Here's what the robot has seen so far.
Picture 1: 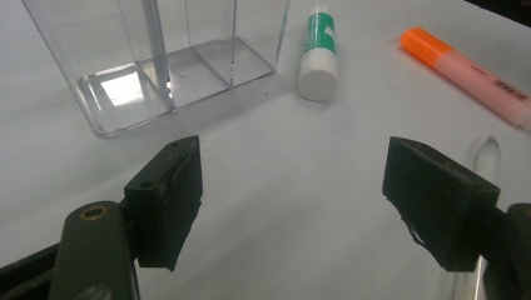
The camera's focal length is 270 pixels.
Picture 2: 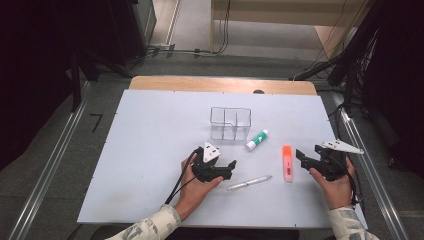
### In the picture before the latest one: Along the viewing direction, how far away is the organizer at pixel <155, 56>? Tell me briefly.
Around 132 mm.

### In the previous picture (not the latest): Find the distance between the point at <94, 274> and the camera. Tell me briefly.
46 mm.

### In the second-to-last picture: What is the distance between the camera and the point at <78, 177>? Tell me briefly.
Roughly 131 mm from the viewpoint.

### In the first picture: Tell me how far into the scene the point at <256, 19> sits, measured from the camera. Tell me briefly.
Estimated at 154 mm.

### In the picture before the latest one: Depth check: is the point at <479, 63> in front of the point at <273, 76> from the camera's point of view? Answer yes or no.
no

